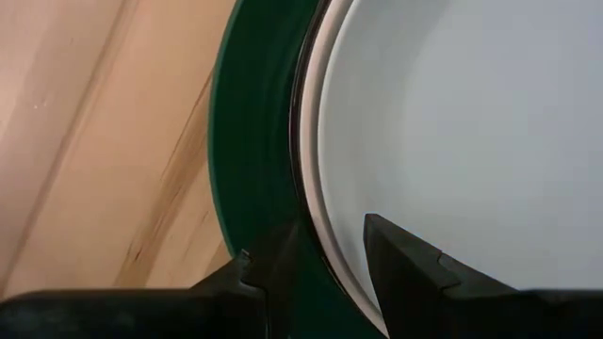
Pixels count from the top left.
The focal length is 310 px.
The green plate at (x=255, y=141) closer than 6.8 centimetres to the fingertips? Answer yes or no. Yes
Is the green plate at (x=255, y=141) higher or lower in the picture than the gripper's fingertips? Higher
